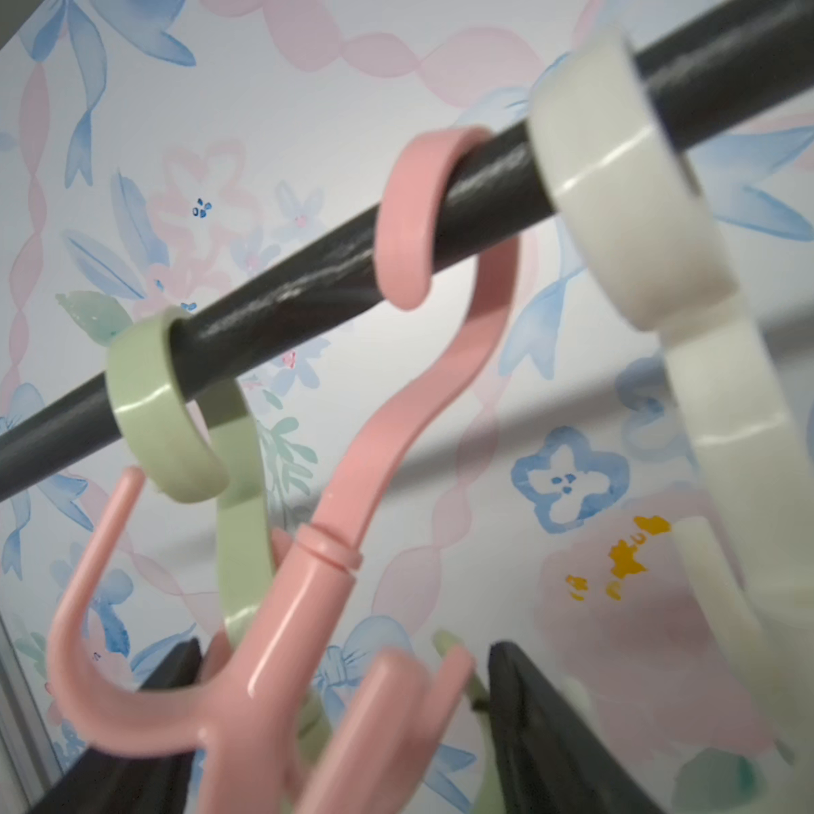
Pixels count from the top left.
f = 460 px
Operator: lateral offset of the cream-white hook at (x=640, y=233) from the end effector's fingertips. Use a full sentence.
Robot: In the left-right direction, the cream-white hook at (x=640, y=233) is displaced from the claw by 4.0 cm to the right.
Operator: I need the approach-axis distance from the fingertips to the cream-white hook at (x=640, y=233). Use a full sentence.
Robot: The forward offset of the cream-white hook at (x=640, y=233) from the gripper's fingertips along the gripper's pointing direction is 0.6 cm.
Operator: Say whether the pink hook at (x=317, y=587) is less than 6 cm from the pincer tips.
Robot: Yes.
